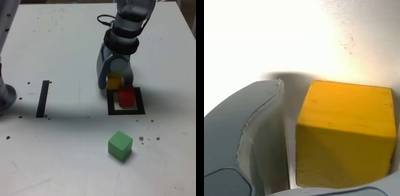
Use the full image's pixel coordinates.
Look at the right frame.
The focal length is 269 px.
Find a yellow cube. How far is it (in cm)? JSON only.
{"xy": [346, 134], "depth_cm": 10.7}
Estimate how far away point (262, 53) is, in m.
0.144
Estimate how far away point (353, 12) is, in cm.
11.9
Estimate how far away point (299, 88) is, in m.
0.149
